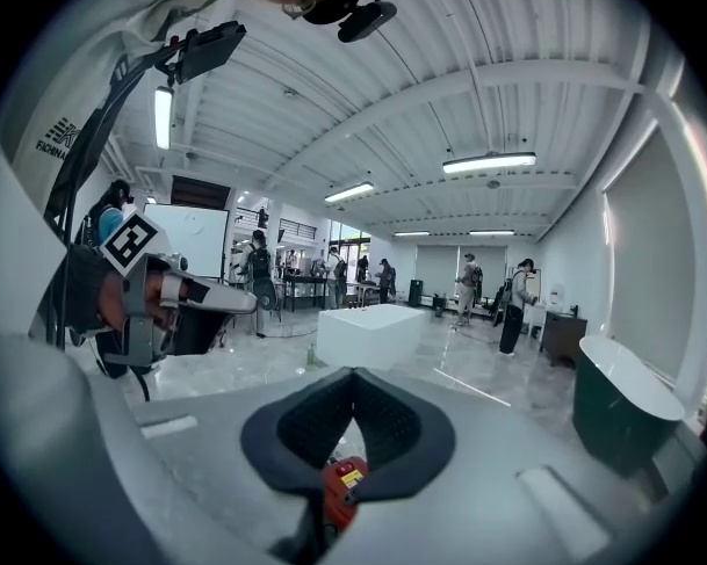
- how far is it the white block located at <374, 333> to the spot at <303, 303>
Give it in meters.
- 3.24 m
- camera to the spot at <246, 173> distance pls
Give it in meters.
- 2.89 m
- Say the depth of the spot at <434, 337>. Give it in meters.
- 3.12 m
